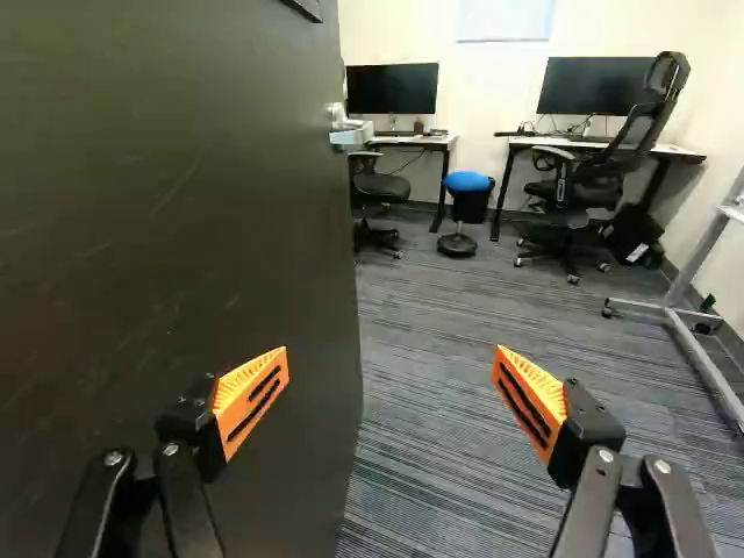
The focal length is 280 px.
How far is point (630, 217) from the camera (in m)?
2.202
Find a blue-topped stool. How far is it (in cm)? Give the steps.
Pixel: (471, 188)
Opposite edges: (462, 256), (469, 172)
Size in the image = √((469 - 462)² + (256 - 172)²) = 84 px
Real size ≈ 59.3 cm
Depth = focal length × real size / size in the image = 280 × 59.3 / 84 = 197.7 cm
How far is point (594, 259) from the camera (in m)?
2.141
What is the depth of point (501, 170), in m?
2.649
